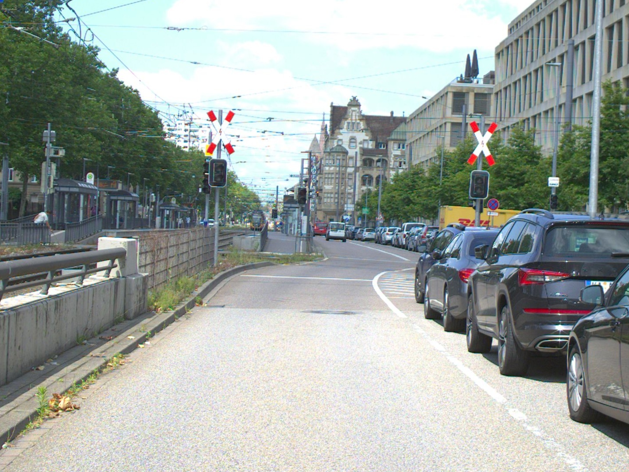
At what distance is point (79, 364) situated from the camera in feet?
46.1

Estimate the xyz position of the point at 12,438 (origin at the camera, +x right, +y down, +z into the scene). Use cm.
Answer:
(-191, 127, 958)

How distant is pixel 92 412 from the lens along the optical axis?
11414 mm

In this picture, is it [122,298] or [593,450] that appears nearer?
[593,450]

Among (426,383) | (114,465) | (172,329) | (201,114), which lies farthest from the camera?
(201,114)

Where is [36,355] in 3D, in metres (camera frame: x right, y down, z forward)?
(-2.38, 1.02, 13.00)

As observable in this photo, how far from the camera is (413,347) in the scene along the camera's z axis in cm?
1835

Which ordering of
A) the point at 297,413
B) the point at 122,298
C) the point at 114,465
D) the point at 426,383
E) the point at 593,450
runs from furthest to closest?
the point at 122,298 → the point at 426,383 → the point at 297,413 → the point at 593,450 → the point at 114,465

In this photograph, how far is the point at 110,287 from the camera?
57.6ft

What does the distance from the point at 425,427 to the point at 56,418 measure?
269cm

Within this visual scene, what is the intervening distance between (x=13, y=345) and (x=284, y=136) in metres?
31.9

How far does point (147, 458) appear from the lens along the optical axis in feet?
30.6

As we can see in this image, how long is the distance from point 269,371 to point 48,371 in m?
2.53

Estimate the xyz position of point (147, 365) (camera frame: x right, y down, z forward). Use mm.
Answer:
(-1649, 1267, 14972)

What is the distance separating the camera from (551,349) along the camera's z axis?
14265mm

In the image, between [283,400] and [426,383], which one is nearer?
[283,400]

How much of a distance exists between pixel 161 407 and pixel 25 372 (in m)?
1.44

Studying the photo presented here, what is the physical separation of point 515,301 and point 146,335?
15.9 ft

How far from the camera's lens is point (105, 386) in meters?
13.1

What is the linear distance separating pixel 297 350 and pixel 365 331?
11.2ft

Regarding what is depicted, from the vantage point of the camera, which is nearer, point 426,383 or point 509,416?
point 509,416

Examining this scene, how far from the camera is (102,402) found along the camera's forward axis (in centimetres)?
1193

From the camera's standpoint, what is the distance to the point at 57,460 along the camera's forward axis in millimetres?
9223
